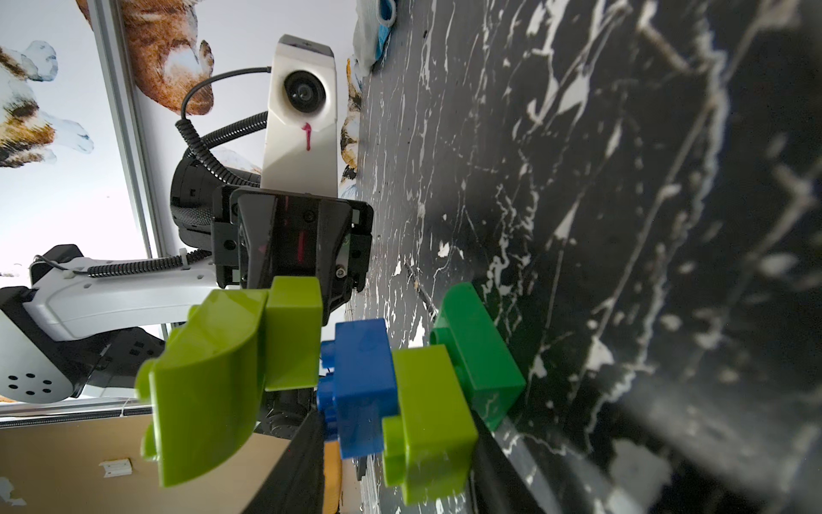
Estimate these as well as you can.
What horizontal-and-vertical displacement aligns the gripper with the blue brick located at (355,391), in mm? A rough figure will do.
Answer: left: 12, then up: 27
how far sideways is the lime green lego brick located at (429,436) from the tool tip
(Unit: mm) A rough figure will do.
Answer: right: 6
